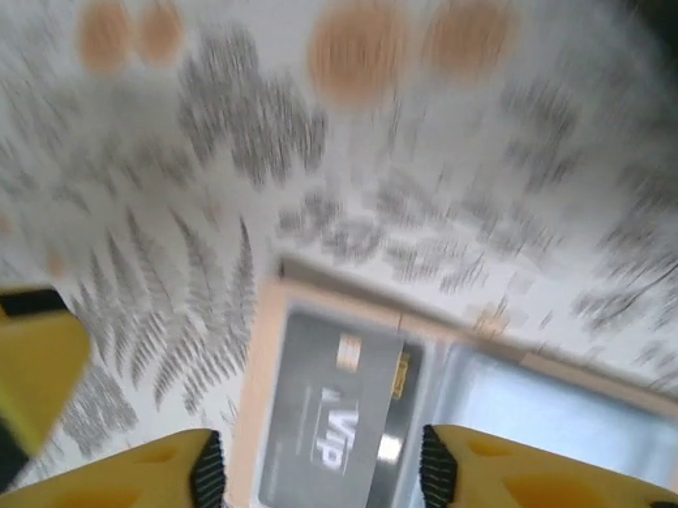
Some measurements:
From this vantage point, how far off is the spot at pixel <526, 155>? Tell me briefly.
It's about 168 millimetres away.
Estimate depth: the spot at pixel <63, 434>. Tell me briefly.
Maybe 297 millimetres.
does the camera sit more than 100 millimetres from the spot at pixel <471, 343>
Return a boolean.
true
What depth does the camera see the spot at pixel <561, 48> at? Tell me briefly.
Approximately 161 millimetres.
